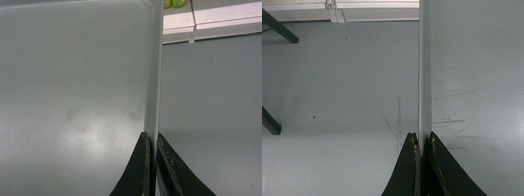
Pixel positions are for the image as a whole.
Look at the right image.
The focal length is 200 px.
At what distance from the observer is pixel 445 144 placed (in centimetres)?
10.9

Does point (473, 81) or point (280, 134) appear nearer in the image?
point (473, 81)

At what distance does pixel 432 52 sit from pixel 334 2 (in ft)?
3.646

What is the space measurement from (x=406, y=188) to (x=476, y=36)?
10.7cm

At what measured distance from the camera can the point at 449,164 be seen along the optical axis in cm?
7.4

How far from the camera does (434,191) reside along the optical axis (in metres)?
0.081

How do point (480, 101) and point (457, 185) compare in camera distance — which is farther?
point (480, 101)

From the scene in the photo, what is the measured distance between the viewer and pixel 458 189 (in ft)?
0.210

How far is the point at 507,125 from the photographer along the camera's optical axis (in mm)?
108

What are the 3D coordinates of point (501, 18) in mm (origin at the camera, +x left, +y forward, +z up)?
(-74, 133, 54)

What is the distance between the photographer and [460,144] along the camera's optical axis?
10.6 centimetres

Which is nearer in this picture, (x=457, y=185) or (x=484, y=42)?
(x=457, y=185)

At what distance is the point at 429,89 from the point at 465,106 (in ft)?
0.072

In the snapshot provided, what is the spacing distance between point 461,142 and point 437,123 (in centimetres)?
1.6

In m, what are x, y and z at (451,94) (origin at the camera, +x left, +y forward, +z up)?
(-0.034, 0.116, 0.002)

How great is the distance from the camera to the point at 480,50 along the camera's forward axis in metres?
0.125

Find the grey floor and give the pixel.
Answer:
[328, 85]

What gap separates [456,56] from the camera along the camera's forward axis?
4.90 inches
